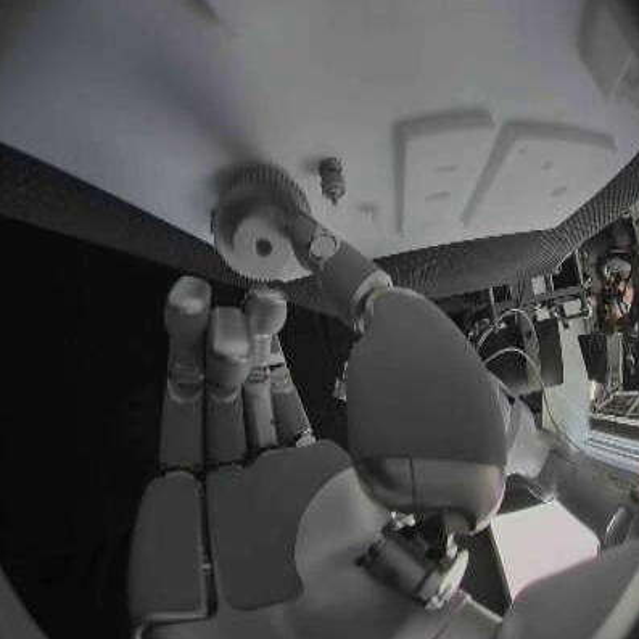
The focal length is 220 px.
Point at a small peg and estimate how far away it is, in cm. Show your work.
Position in the image: (330, 177)
Endpoints: (327, 159), (336, 203)
Span in the image = √((336 - 327)² + (203 - 159)²) = 45 px
Real span ≈ 2.1 cm
Depth = focal length × real span / span in the image = 220 × 2.1 / 45 = 10.3 cm
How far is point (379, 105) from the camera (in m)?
0.08
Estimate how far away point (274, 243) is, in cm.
11.7
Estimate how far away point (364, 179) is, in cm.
12.4
